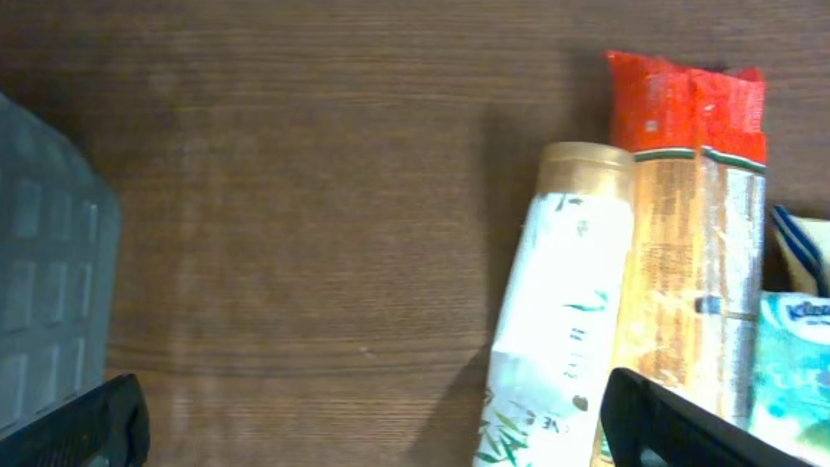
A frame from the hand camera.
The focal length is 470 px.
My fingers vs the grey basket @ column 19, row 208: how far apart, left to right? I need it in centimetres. 13.9 centimetres left
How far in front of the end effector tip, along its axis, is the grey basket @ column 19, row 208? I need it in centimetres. 9.4 centimetres
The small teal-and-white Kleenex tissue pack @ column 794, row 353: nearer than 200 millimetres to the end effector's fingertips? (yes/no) No
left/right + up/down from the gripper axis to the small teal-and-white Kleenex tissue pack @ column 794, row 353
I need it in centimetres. 20.7 centimetres right and 8.1 centimetres down
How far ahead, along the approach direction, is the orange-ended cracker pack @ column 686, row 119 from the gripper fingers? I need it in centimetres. 17.4 centimetres
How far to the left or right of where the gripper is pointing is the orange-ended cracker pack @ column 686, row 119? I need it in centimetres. 16.3 centimetres right
